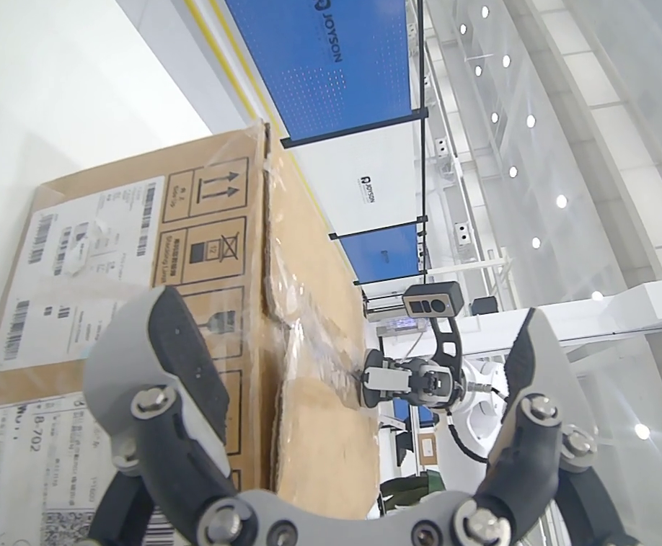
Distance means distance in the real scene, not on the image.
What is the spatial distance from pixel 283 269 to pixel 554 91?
23.093 ft

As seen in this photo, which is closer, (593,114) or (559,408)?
(559,408)

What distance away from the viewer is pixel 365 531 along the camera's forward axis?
5.8 centimetres

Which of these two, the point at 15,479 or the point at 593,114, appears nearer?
the point at 15,479

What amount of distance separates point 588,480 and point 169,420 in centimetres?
9.6

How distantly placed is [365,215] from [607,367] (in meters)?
5.12

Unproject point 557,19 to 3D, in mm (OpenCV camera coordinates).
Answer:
(3493, -3973, 5077)

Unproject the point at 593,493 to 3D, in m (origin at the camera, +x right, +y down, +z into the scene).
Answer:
(0.058, 0.049, 0.067)

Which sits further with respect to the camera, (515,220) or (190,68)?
(515,220)

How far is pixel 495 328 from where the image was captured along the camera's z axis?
533.4cm

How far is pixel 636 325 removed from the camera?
13.317 ft

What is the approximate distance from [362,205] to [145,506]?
3405mm

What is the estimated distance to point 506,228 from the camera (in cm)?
648.7

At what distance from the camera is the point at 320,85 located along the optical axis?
7.607 feet

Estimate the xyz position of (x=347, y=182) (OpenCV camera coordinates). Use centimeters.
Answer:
(15.1, -80.2, 311.8)

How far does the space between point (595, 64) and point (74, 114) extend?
6.80 meters

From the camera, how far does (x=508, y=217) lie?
6.54m

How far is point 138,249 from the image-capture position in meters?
0.18

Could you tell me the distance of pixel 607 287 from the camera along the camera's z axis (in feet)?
15.77

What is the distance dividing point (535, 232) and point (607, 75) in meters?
2.66

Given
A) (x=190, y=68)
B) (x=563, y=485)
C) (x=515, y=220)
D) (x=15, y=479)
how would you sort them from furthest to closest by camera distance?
(x=515, y=220) > (x=190, y=68) > (x=15, y=479) > (x=563, y=485)

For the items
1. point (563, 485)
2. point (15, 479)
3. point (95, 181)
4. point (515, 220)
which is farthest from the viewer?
point (515, 220)

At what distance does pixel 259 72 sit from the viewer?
2253 millimetres
